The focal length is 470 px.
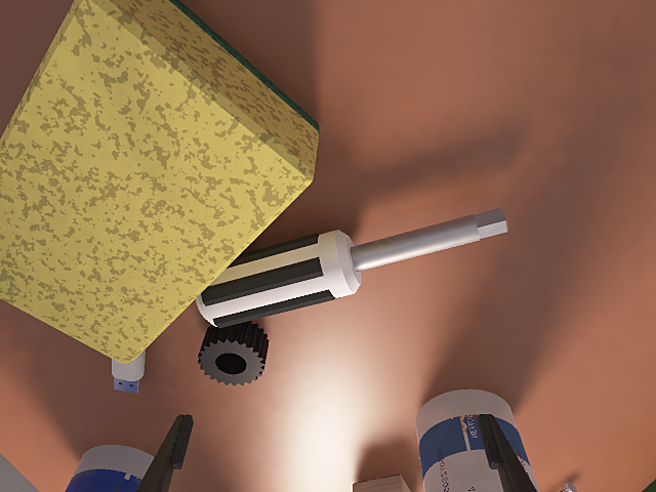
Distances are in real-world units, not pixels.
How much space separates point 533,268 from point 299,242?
9.8cm

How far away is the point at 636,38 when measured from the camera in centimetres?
14.5

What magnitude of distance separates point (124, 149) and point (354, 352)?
14.2 centimetres

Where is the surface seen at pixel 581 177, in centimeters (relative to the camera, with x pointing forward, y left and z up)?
(17.2, -9.2, 2.5)

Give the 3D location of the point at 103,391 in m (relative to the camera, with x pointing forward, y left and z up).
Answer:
(0.249, 0.118, -0.076)

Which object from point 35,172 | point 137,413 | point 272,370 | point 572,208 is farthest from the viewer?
point 137,413

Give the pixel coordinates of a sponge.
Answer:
(139, 171)

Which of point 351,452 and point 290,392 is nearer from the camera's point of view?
point 290,392

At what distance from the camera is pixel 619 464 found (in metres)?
0.271

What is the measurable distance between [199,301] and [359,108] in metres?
0.092

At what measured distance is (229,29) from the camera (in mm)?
148

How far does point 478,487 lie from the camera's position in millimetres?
198

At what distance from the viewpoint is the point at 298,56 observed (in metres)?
0.152

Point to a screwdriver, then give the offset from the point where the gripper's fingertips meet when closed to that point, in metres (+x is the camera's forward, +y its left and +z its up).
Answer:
(324, 268), offset (0.030, 0.003, 0.043)

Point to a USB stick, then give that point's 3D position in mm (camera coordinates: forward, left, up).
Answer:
(128,374), at (226, 95, -61)

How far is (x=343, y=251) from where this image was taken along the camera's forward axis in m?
0.170

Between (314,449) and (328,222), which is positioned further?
(314,449)

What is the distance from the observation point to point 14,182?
5.32 inches

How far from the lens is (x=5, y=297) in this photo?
0.525ft

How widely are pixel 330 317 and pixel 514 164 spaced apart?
100mm

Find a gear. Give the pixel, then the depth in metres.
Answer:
(237, 342), 0.204 metres
